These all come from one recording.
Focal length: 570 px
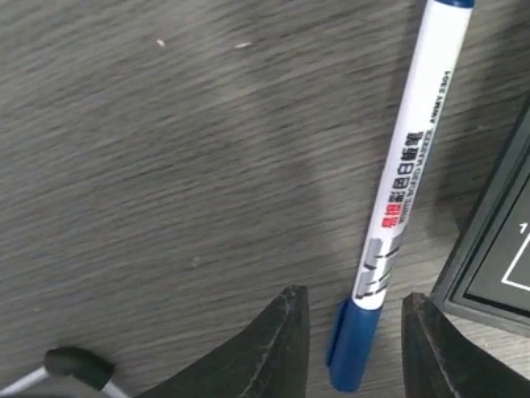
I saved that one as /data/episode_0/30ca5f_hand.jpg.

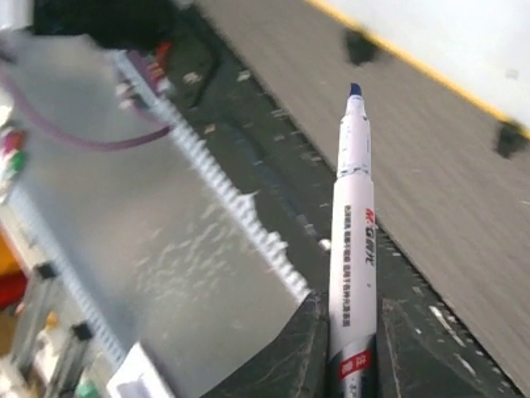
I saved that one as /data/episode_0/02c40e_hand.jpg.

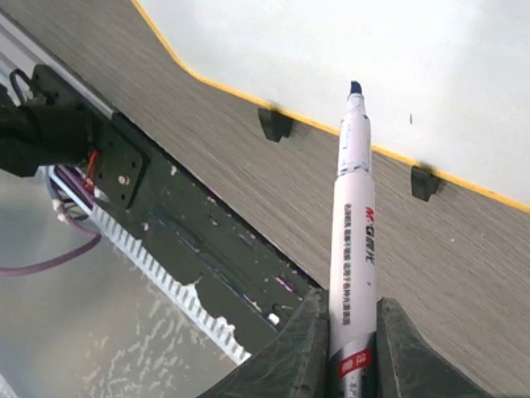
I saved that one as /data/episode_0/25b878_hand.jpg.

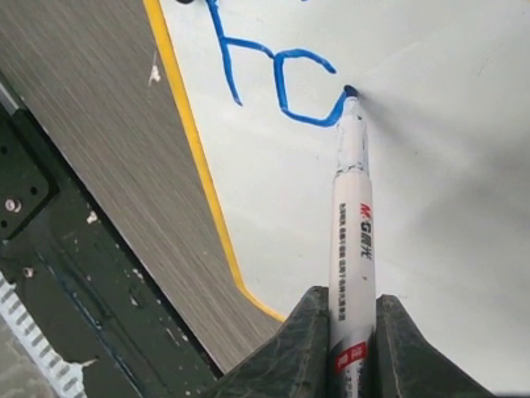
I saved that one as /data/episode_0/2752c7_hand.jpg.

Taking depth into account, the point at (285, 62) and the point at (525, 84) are 7 cm apart.
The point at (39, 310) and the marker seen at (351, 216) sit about 41 cm from each other.
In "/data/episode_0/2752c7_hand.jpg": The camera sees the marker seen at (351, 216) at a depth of 13 cm.
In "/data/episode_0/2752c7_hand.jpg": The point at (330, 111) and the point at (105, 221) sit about 31 cm from each other.
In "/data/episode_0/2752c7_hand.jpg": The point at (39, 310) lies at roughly 48 cm from the camera.
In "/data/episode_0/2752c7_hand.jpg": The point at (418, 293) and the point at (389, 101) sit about 10 cm from each other.
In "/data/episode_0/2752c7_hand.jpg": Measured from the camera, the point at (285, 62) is 17 cm away.
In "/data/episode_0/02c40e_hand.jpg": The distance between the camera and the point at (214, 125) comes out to 60 cm.
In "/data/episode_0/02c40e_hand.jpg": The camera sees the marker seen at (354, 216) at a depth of 13 cm.
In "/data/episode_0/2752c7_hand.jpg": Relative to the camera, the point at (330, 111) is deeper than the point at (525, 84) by 5 cm.
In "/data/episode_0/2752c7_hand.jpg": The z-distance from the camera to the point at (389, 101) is 15 cm.
